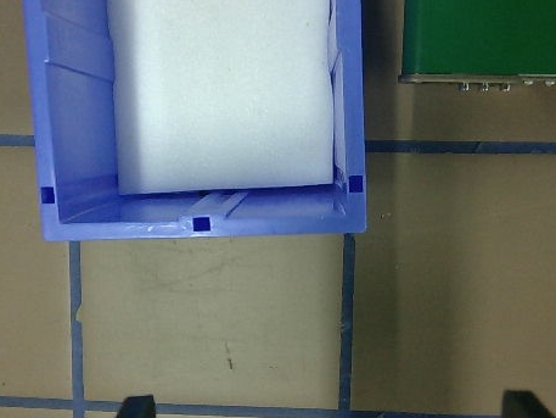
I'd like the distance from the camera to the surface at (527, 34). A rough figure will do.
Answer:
In this image, the depth of the surface at (527, 34) is roughly 39 centimeters.
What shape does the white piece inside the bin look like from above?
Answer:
It looks roughly rectangular.
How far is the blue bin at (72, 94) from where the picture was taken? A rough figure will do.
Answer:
The distance between the lens and the blue bin at (72, 94) is 37 centimeters.
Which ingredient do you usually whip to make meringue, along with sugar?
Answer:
Egg whites
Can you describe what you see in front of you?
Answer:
A blue plastic bin with a white foam-like piece inside sits on a flat brown surface marked with a grid of dark blue tape lines. Part of a green object with small metal fittings along its edge is visible at the top right. Two dark tips, likely your gripper's fingers, show at the bottom edge.
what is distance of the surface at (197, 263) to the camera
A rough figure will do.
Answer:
The camera is separated from the surface at (197, 263) by 49 centimeters.
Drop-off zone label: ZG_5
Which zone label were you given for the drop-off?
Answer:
The drop-off zone label is ZG_5.
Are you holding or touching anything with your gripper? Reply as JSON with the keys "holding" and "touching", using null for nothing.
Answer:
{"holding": null, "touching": null}
